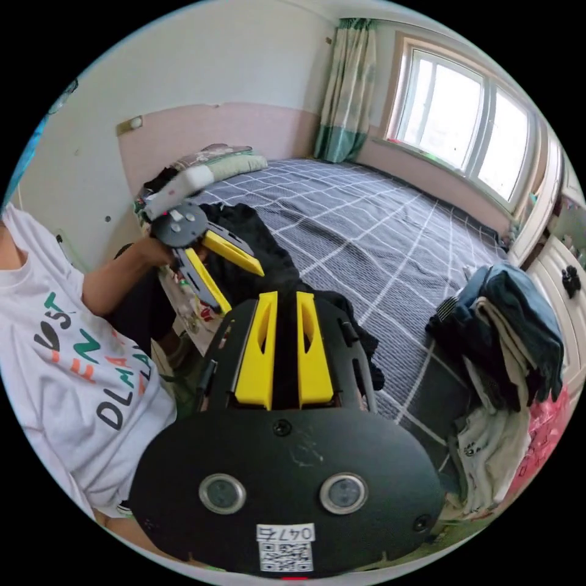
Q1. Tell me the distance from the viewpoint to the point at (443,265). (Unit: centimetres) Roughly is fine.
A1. I'd say 53 centimetres.

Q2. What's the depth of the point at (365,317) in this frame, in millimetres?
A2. Estimated at 365 millimetres.

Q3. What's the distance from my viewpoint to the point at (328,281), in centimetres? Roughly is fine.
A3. Roughly 42 centimetres.

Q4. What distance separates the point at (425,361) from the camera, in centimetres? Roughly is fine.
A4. About 30 centimetres from the camera.

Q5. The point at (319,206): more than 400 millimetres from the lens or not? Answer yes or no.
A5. yes

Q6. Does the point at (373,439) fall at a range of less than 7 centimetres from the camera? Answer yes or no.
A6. yes

